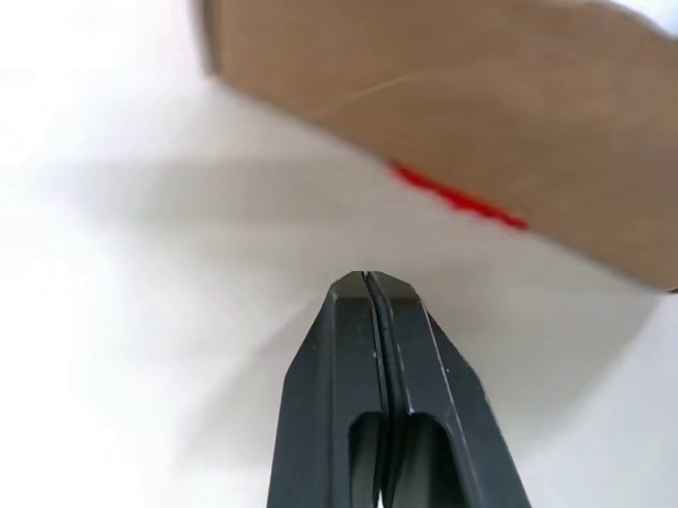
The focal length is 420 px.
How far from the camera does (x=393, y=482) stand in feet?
0.21

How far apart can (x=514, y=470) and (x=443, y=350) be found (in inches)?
0.75

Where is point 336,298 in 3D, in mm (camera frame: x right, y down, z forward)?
(0, 8, 77)

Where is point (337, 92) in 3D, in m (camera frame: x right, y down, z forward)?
(0.000, -0.036, 0.092)

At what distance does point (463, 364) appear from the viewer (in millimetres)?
65

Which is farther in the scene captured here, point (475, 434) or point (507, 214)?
point (507, 214)

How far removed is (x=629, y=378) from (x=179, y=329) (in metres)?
0.12

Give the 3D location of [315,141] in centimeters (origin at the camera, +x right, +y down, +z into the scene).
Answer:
(-0.6, -3.0, 11.0)

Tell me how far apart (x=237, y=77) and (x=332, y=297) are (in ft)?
0.20

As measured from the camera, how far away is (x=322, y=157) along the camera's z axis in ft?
0.36

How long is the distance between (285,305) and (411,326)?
0.125 feet

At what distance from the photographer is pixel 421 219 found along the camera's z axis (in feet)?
0.36

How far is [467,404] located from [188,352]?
6.2 centimetres

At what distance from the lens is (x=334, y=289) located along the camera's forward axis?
8.3 cm

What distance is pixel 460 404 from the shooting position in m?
0.06

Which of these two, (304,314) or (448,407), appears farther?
(304,314)

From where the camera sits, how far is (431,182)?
0.362 feet

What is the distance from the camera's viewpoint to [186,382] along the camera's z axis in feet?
0.30

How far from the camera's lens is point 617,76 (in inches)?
2.65

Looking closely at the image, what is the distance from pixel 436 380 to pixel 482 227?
63 millimetres

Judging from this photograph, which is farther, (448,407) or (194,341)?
(194,341)
